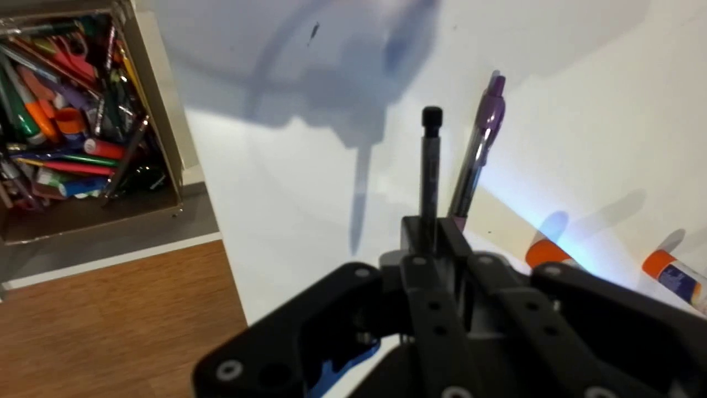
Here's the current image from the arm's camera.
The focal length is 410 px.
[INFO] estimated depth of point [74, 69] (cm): 45.2
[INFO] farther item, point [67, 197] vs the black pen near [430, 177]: point [67, 197]
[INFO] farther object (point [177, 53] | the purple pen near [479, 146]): purple pen near [479, 146]
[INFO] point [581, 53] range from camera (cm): 23.5
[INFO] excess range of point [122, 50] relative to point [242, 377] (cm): 37.2
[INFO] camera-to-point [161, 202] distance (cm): 53.4
